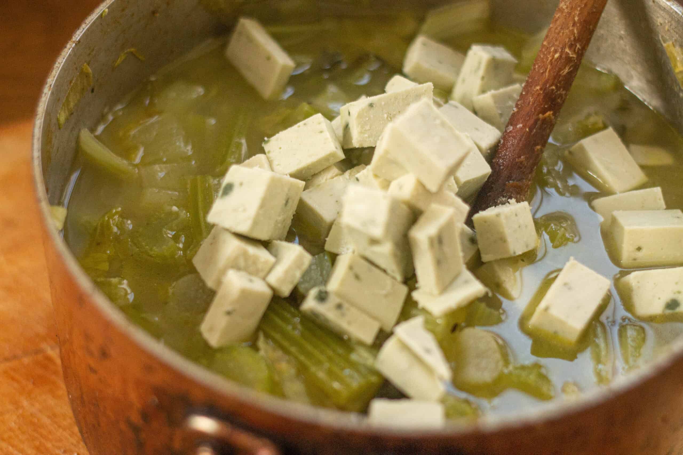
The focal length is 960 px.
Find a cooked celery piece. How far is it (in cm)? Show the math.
Pixel: (321, 356)
Opposite edges: (267, 308), (370, 398)
Size in pixels = sqrt((370 - 267)^2 + (398 - 308)^2) = 137 px
Physical size ≈ 3.4 cm
Depth = focal length * physical size / size in pixels = 960 * 3.4 / 137 = 23.8 cm
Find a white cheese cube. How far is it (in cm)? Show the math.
Pixel: (256, 203)
Opposite edges: (211, 207), (298, 200)
Size in pixels = sqrt((298 - 211)^2 + (207 - 200)^2) = 87 px
Physical size ≈ 2.4 cm
Depth = focal length * physical size / size in pixels = 960 * 2.4 / 87 = 26.5 cm
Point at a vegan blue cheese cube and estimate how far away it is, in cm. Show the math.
Pixel: (425, 144)
Opposite edges: (398, 117), (453, 172)
Size in pixels = sqrt((453 - 398)^2 + (172 - 117)^2) = 78 px
Physical size ≈ 2.0 cm
Depth = focal length * physical size / size in pixels = 960 * 2.0 / 78 = 24.6 cm
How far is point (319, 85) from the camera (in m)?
0.335
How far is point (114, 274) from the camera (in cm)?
27.1
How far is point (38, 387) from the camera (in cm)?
28.7
